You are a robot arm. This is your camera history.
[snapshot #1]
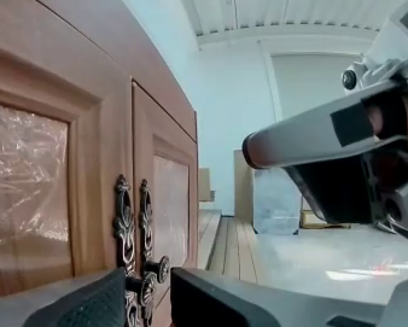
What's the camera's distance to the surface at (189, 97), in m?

3.1

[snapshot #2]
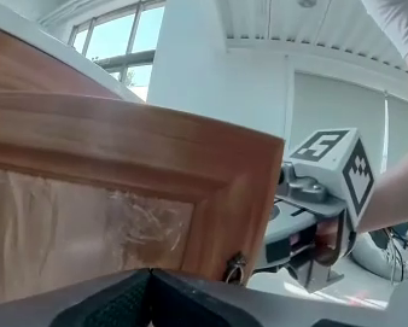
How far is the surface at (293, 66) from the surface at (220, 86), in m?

1.3

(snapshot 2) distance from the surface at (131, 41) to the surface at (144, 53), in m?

0.7

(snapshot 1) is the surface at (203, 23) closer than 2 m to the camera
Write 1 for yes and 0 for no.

0

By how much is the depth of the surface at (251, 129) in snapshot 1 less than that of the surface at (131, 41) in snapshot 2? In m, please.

1.1

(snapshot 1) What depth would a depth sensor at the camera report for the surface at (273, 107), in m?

2.9

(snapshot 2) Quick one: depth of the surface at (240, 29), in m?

2.9

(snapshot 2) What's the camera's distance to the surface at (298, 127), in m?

3.1

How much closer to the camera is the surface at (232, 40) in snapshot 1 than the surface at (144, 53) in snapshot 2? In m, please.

0.9

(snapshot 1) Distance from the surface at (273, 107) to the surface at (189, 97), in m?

1.3

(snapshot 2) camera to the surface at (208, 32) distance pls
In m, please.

3.3

